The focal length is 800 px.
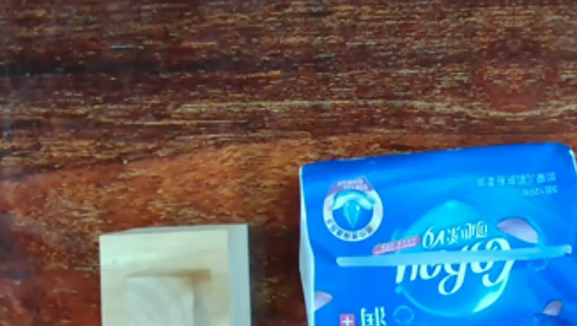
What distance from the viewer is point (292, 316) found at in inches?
17.59

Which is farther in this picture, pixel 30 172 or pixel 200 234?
pixel 30 172

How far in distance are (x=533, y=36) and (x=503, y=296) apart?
14.9 centimetres

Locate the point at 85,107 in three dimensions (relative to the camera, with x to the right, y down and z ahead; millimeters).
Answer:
(-110, -30, 464)

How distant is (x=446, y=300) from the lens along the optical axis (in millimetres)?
386

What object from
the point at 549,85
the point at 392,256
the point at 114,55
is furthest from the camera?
the point at 114,55

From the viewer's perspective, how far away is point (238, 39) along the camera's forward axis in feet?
1.493

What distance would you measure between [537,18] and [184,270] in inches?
9.17

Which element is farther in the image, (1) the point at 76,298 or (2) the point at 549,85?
(1) the point at 76,298

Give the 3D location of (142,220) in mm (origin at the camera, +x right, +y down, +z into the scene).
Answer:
(-80, 32, 458)

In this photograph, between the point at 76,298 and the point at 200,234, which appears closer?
the point at 200,234

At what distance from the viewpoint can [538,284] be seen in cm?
38.4

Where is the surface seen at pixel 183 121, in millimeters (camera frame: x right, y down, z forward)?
(-58, -23, 457)

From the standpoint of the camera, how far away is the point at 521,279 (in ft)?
1.257

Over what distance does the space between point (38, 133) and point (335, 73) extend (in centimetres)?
16.7

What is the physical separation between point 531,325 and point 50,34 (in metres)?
0.304

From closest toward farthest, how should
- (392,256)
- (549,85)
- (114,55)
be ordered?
(392,256) → (549,85) → (114,55)

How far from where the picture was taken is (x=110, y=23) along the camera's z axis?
1.521 feet

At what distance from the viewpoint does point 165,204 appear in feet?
1.500

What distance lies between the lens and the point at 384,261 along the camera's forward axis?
390 millimetres

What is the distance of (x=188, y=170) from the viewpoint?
0.456m

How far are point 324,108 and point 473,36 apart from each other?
0.092 meters

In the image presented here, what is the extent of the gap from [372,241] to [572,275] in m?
0.102
